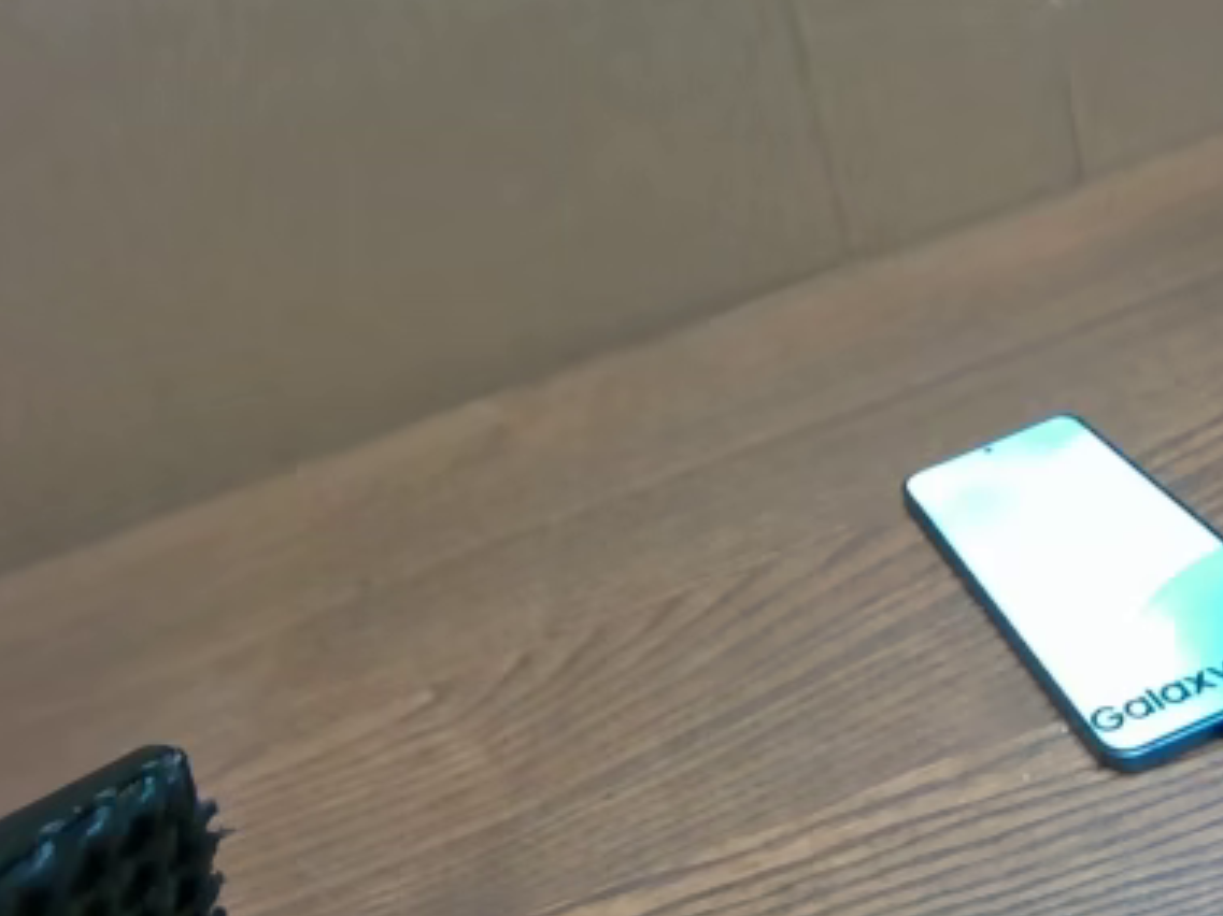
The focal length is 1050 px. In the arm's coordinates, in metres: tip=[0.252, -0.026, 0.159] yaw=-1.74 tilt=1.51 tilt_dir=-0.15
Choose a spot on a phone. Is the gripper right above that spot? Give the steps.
Phone: pixel (1166, 640)
Going straight down, the gripper lands: below the image
Gap right in the image ~ 0.093 m
Gap up in the image ~ 0.172 m
Image right, in the arm's axes = (cos(yaw), sin(yaw)) = (cos(-1.74), sin(-1.74)) = (-0.168, -0.986)
Image up, in the arm's axes = (-sin(yaw), cos(yaw)) = (0.986, -0.168)
Move = gap right * image right + gap up * image up = 0.093 * (-0.168, -0.986) + 0.172 * (0.986, -0.168) = (0.154, -0.121) m
New position = tip + move = (0.252, -0.026) + (0.154, -0.121) = (0.406, -0.147) m
Distance to move = sqrt(0.154**2 + (-0.121)**2) = 0.196 m
Lined up (within 0.02 m)? 0.196 >= 0.02, so no
